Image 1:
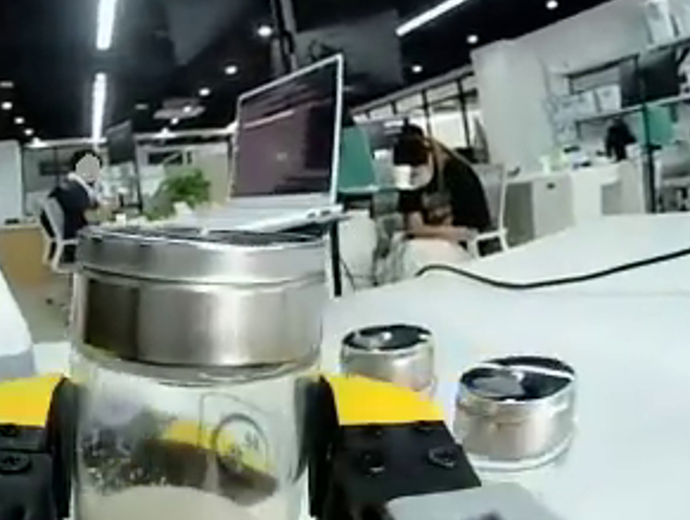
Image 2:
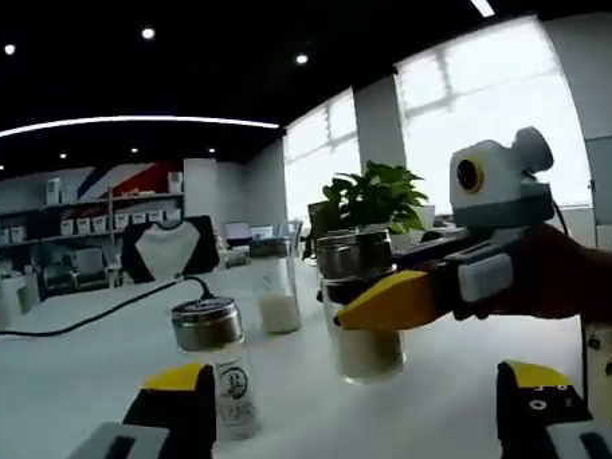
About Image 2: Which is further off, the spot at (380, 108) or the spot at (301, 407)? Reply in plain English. The spot at (380, 108) is the more distant one.
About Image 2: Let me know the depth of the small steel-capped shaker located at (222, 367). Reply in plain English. 14.6 centimeters from the camera.
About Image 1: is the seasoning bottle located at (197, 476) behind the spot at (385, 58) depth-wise no
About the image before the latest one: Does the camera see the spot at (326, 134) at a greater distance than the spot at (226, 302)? yes
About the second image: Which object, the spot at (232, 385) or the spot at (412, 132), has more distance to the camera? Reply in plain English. Probably the spot at (412, 132).
